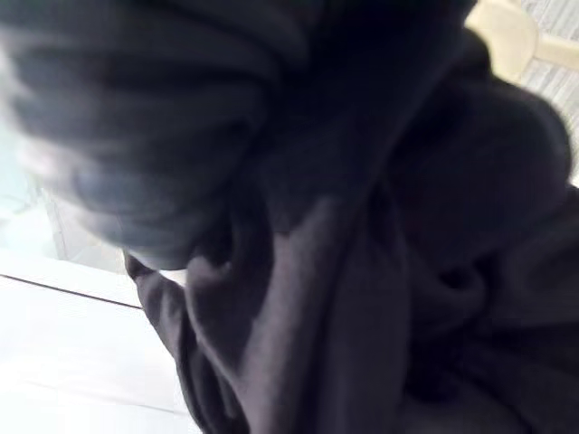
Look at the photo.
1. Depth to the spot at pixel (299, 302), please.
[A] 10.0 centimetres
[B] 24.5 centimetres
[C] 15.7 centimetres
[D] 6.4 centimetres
[D] 6.4 centimetres
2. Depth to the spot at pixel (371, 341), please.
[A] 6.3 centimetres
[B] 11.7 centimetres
[A] 6.3 centimetres
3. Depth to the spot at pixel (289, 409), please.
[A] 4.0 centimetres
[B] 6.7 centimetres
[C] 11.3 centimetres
[B] 6.7 centimetres
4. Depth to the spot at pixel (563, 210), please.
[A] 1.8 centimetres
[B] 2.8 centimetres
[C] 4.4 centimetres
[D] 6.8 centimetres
[D] 6.8 centimetres
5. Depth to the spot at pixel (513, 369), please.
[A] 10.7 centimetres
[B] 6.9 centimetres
[B] 6.9 centimetres
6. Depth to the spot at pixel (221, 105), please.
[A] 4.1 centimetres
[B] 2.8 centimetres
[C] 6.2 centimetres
[C] 6.2 centimetres
